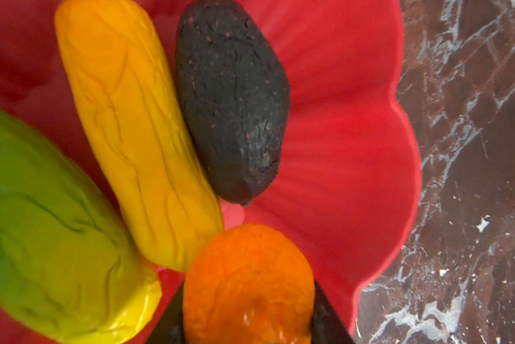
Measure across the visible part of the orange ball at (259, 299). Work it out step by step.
Actual size ≈ 3.8 cm
Endpoints: (183, 299), (313, 299)
Apparent size = 313 - 183 = 130 px
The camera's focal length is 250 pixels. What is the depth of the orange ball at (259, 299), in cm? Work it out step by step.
Depth = focal length × actual size / apparent size = 250 × 3.8 / 130 = 7.3 cm
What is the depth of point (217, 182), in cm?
11.6
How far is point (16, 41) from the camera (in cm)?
11.6
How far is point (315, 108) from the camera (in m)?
0.140
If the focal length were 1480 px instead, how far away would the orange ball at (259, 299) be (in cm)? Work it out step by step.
Depth = focal length × actual size / apparent size = 1480 × 3.8 / 130 = 43.3 cm
